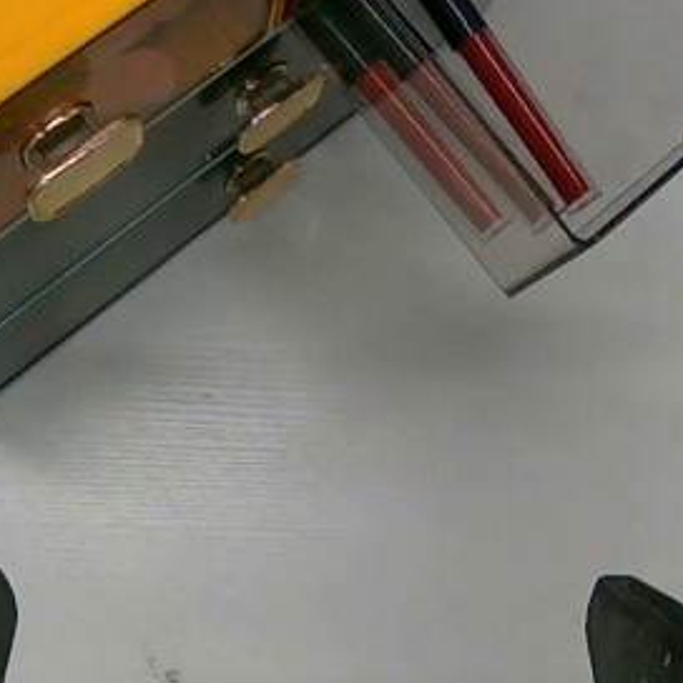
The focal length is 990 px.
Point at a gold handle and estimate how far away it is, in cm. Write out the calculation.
Position in the image: (71, 159)
Opposite edges: (31, 183), (123, 116)
Size in pixels = √((123 - 31)² + (183 - 116)²) = 114 px
Physical size ≈ 3.0 cm
Distance from the camera = focal length × physical size / size in pixels = 990 × 3.0 / 114 = 26.1 cm
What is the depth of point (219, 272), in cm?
47.0
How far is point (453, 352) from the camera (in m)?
0.48
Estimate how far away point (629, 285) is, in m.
0.50
